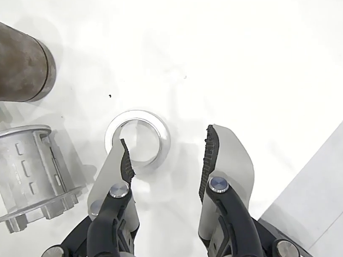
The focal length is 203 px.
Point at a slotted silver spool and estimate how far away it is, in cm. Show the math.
Pixel: (29, 177)
Edge pixels: (7, 129), (41, 218)
Span in the image = √((41 − 7)² + (218 − 129)²) = 95 px
Physical span ≈ 6.1 cm
Depth = focal length × physical span ÷ span in the image = 203 × 6.1 ÷ 95 = 13.0 cm
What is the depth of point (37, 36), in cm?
15.5
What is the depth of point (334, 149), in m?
0.801
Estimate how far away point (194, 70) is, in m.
0.155
